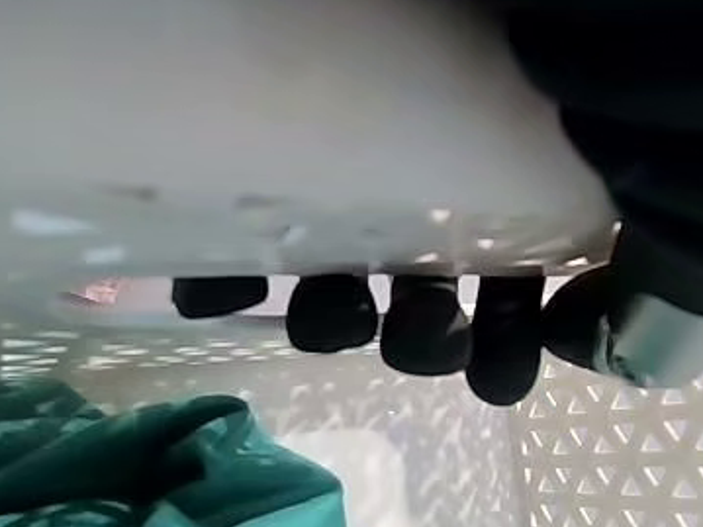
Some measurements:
Tell me the distance from the viewpoint to the spot at pixel (x=676, y=375).
A. 4.6 centimeters
B. 9.6 centimeters
C. 1.0 centimeters
D. 2.2 centimeters
B
is the spot at pixel (x=196, y=222) more distant from the lens than the spot at pixel (x=529, y=234)
A. Yes
B. No
B
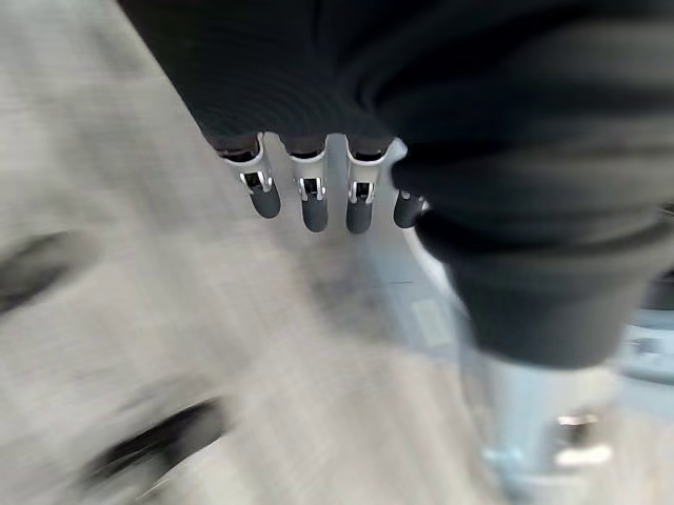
Tell me the distance from the viewpoint to the spot at pixel (x=228, y=428).
A. 52.5 centimeters
B. 77.2 centimeters
A
is the spot at pixel (x=261, y=262) more distant from the lens than the spot at pixel (x=212, y=129)
A. Yes
B. No
A
